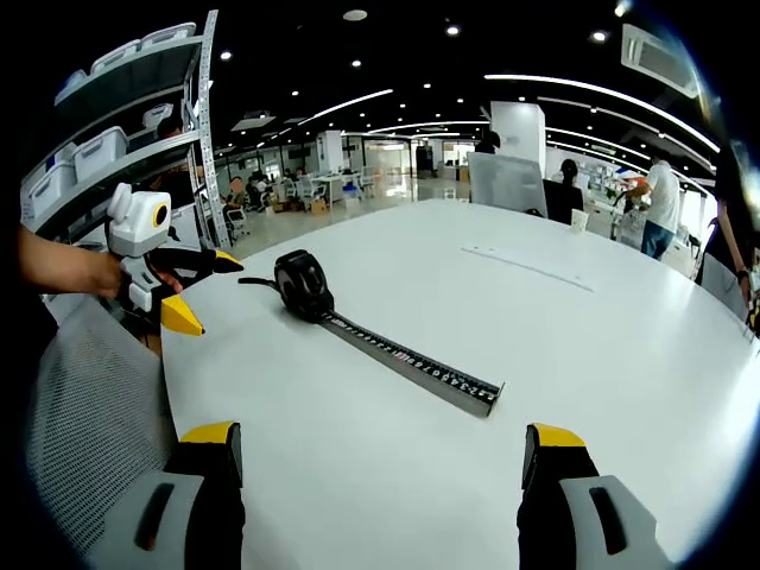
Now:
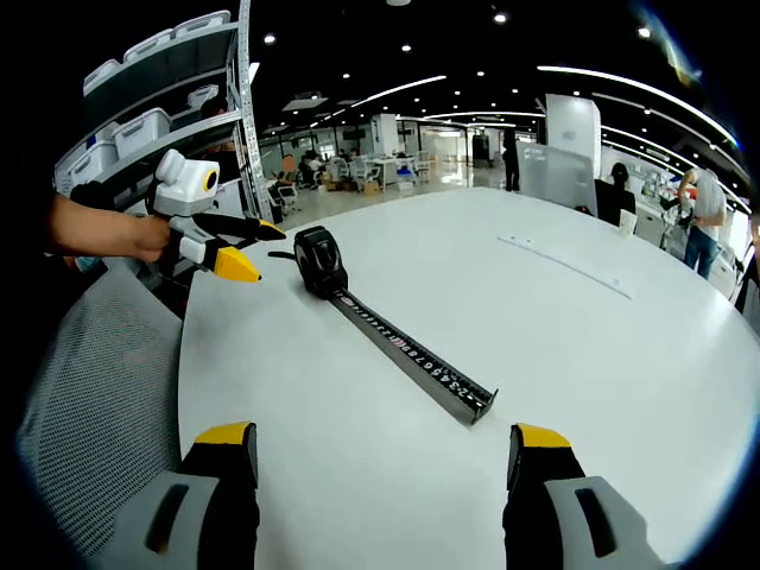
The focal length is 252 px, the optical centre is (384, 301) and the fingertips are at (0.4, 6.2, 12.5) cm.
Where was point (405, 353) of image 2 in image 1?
[411, 365]
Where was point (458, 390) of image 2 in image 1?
[469, 389]
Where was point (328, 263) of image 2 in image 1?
[315, 286]
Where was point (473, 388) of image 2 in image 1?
[482, 386]
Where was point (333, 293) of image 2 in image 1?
[321, 316]
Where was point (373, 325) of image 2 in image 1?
[372, 344]
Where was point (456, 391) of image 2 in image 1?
[467, 390]
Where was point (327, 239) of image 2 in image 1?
[313, 262]
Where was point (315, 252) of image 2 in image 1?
[302, 276]
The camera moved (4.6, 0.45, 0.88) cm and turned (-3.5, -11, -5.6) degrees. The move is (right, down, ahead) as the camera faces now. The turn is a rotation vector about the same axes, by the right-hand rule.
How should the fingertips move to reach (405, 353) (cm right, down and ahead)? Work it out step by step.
In image 1: (411, 365)
Lens distortion: small
With the camera's turn undone = (411, 365) rotated by (3.5, 11, 5.6) degrees = (455, 356)
Shift in x = 455 - 405 = 50 px
Pixels from centre = 455 - 384 = 71 px
Depth = (focal length · move right - pixels from centre · move ahead) / shift = (252 · 4.6 - 71 · 0.88) / 50 = (1159.2 - 62.48) / 50 = 1096.72 / 50 = 21.9 cm
Right of the camera = (x - centre x) · depth / focal length = (405 - 384) · 21.9 / 252 = 1.8 cm
Down from the camera = (y - centre y) · depth / focal length = (353 - 301) · 21.9 / 252 = 4.5 cm
Offset = (right, down, depth) - fingertips = (1.8, 4.5, 21.9) - (0.4, 6.2, 12.5) = (1.4, -1.7, 9.4) cm
Would closing now pinch that exact spot? no
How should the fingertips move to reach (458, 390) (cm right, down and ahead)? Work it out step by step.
In image 1: (469, 389)
Lens distortion: small
With the camera's turn undone = (469, 389) rotated by (3.5, 11, 5.6) degrees = (516, 389)
Shift in x = 516 - 458 = 58 px
Pixels from centre = 516 - 384 = 132 px
Depth = (focal length · move right - pixels from centre · move ahead) / shift = (252 · 4.6 - 132 · 0.88) / 58 = (1159.2 - 116.16) / 58 = 1043.04 / 58 = 18.0 cm
Right of the camera ≈ 5.7 cm
Down from the camera ≈ 6.8 cm
Offset = (right, down, depth) - fingertips = (5.7, 6.8, 18.0) - (0.4, 6.2, 12.5) = (5.3, 0.6, 5.5) cm
Would closing now pinch that exact spot? no
